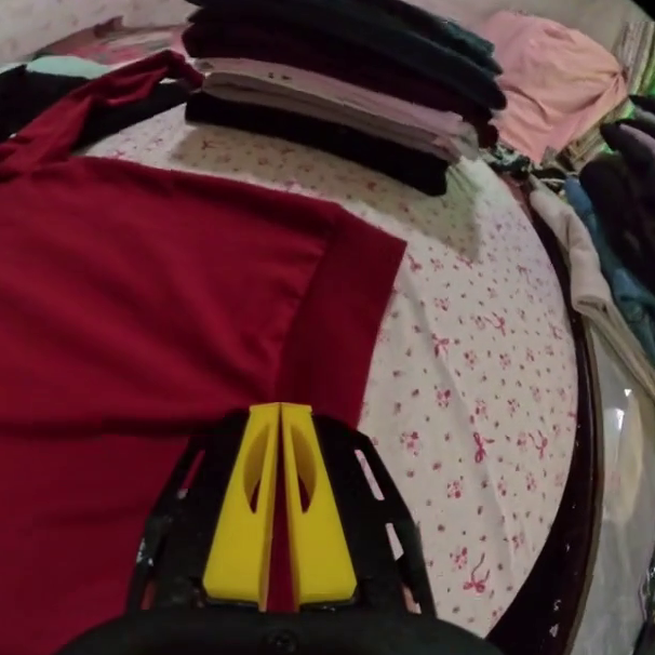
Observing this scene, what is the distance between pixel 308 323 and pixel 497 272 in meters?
0.28

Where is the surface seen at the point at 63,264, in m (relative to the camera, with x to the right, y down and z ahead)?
(-0.217, -0.070, 0.196)

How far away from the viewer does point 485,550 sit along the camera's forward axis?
7.23 inches

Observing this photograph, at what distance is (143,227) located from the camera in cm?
23.2

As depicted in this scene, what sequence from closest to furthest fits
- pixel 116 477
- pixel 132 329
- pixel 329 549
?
pixel 329 549
pixel 116 477
pixel 132 329

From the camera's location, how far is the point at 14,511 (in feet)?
0.32

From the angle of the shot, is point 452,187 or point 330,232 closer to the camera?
point 330,232

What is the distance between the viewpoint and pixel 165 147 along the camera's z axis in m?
0.32

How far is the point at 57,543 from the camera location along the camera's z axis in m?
0.10

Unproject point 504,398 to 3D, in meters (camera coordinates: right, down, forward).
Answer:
(0.172, 0.057, 0.263)

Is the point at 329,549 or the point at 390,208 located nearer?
the point at 329,549

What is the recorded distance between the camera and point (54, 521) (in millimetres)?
105

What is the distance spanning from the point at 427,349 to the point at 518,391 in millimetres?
115

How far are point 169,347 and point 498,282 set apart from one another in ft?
1.19

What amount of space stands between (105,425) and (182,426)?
50 mm

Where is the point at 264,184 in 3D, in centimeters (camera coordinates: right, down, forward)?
(-6.2, -15.7, 31.3)

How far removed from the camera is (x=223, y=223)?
0.821 ft

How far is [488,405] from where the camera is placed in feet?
0.82

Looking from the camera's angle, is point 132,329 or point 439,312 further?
point 439,312

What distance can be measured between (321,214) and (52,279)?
23.0cm

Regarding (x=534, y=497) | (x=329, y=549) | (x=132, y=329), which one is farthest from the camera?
(x=534, y=497)

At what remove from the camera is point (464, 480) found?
8.20 inches

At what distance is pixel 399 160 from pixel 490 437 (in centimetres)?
33.8
